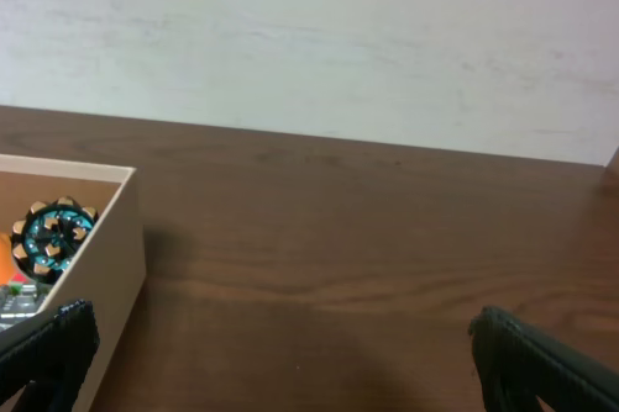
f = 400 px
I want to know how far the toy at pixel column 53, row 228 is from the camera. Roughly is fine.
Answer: 224 mm or so.
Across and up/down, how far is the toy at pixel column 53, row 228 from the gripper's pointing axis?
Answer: Go 128 mm left and 43 mm down.
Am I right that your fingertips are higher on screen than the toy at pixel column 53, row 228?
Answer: No.
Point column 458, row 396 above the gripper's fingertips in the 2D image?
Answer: No.
